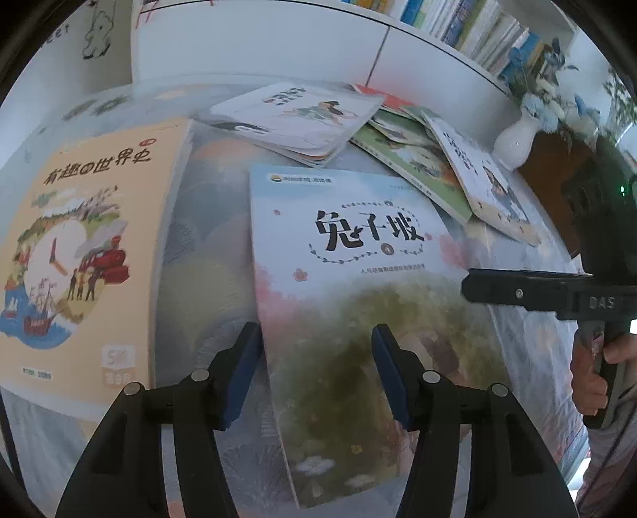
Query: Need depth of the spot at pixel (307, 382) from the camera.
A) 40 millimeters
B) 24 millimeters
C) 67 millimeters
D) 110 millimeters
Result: D
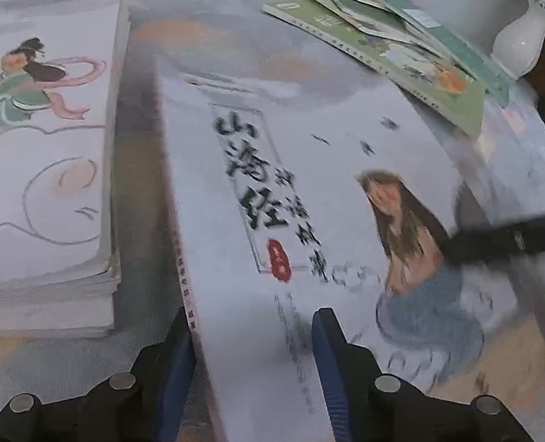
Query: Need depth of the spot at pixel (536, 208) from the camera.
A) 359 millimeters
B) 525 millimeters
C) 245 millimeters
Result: C
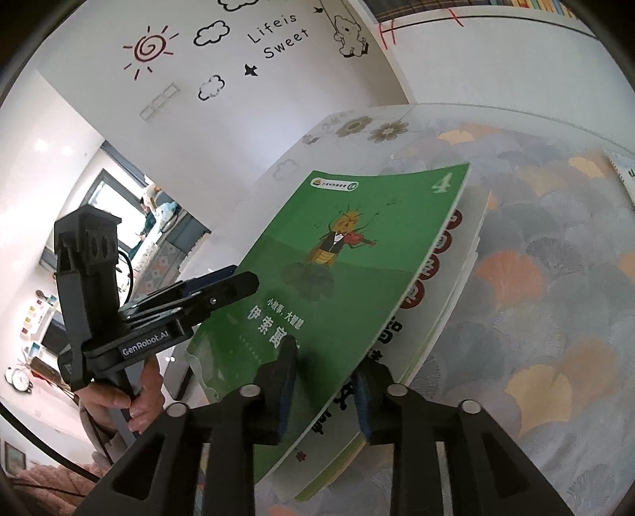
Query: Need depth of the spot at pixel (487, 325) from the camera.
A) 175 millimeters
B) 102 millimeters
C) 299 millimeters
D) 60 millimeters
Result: B
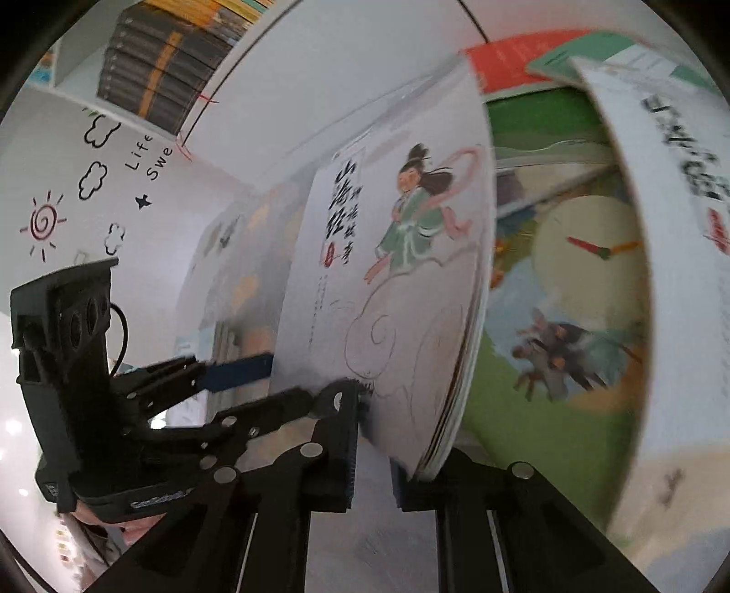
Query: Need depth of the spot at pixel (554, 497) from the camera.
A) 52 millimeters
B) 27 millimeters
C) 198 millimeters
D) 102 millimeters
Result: A
